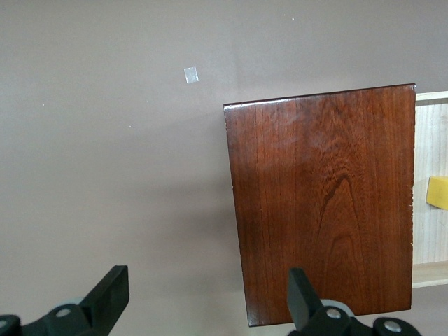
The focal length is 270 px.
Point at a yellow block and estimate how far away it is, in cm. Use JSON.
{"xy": [437, 187], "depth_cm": 45.9}
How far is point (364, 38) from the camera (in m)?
0.54
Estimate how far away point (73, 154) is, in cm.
57.4
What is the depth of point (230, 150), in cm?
36.7
